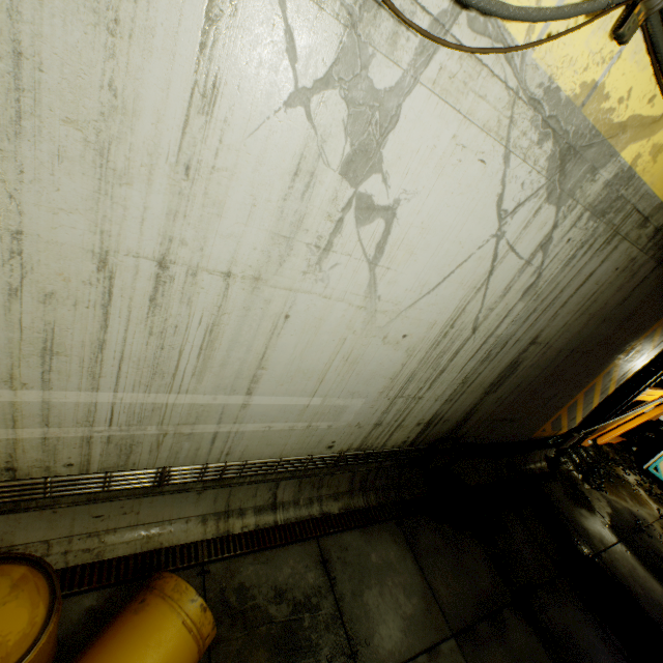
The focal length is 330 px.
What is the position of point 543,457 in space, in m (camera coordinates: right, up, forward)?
(5.49, -3.26, 8.59)

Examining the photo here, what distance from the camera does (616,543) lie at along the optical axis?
730 cm

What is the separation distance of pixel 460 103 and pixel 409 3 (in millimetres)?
667

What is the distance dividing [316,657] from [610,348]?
6.50 m

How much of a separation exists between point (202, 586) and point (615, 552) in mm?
8388

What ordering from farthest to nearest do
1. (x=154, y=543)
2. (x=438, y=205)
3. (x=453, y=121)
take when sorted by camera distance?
(x=154, y=543) > (x=438, y=205) > (x=453, y=121)

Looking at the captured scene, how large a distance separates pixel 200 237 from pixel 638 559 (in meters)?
10.6

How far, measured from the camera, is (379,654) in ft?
12.4

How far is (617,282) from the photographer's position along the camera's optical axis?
4.54m

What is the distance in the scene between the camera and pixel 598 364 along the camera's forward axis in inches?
243

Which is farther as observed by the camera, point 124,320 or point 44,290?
point 124,320

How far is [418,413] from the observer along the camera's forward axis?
4.81 meters

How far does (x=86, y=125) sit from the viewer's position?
5.39 ft

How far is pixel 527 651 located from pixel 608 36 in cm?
686

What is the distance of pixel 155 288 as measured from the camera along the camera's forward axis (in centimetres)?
227

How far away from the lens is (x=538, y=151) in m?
2.72

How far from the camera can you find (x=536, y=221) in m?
3.21

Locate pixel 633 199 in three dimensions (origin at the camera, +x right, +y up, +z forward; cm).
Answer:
(323, 141, 355)

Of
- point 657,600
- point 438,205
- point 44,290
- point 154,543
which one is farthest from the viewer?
point 657,600

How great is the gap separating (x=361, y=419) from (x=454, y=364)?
141cm

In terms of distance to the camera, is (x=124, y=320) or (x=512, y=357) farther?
(x=512, y=357)

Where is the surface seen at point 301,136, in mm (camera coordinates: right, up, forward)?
(-180, 1188, 2018)

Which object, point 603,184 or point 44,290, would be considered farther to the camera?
point 603,184
